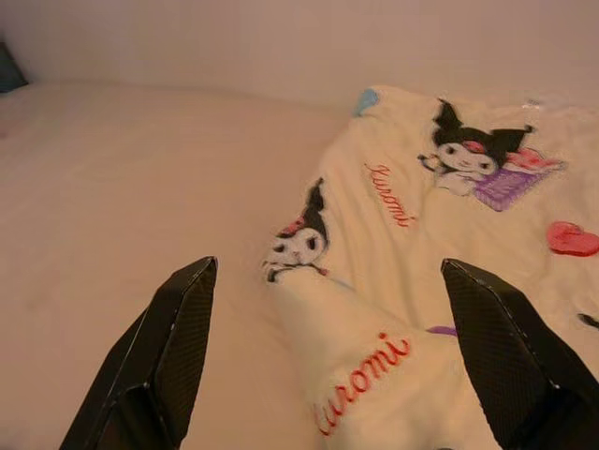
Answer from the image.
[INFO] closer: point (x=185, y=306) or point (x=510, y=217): Point (x=185, y=306).
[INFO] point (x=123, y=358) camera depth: 7.0 cm.
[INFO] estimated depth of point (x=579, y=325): 48.1 cm.
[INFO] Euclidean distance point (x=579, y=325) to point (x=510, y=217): 20.0 cm.
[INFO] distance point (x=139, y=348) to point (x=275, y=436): 39.8 cm.
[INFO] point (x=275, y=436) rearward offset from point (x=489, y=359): 32.7 cm.
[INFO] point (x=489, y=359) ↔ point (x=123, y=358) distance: 7.6 cm.
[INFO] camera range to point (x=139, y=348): 7.1 cm.
